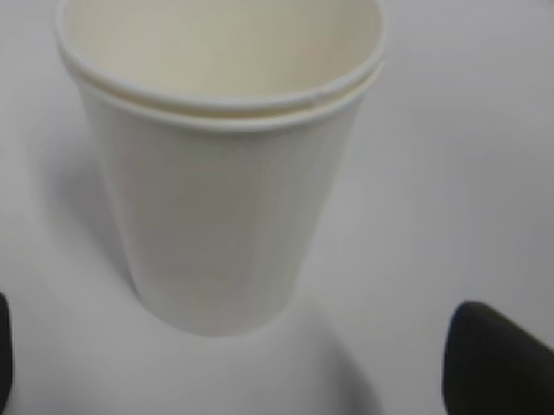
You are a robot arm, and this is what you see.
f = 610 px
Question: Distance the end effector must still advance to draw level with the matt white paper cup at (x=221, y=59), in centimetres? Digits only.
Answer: 6.8

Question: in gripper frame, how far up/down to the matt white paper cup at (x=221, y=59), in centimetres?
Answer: up: 3.9

